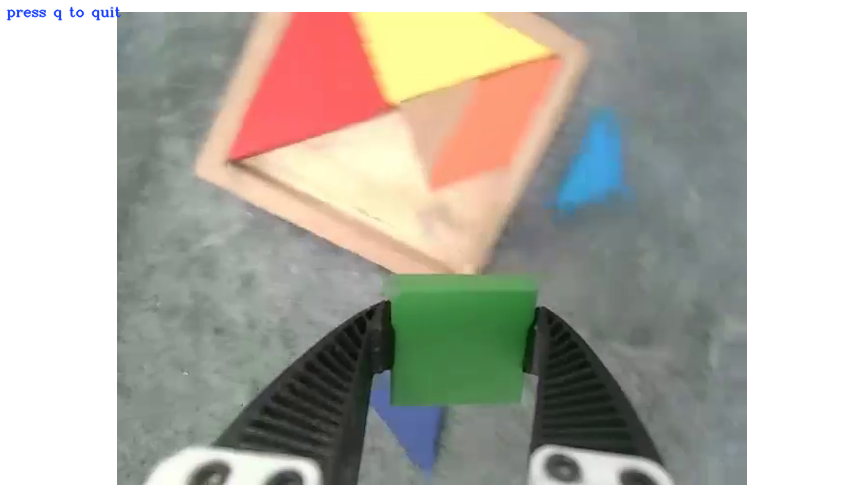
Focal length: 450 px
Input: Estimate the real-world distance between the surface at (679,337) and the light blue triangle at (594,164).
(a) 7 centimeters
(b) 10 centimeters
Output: b
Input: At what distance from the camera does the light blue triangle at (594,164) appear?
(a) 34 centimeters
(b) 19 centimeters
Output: b
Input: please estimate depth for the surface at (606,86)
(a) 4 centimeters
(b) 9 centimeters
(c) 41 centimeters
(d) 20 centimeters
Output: d
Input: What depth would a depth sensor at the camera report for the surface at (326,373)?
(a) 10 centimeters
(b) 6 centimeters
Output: a
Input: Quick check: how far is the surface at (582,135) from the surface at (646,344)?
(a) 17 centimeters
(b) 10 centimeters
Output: b
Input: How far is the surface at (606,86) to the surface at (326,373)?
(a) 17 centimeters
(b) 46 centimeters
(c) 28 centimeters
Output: a
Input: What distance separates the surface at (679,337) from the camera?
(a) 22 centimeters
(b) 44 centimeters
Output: a
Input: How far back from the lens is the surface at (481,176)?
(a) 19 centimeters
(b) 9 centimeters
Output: a
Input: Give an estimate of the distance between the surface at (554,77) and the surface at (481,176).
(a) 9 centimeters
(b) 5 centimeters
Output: b
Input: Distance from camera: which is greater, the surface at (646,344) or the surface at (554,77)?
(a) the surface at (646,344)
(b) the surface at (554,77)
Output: a
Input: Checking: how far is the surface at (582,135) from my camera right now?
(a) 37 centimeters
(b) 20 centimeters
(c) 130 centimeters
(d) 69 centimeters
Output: b
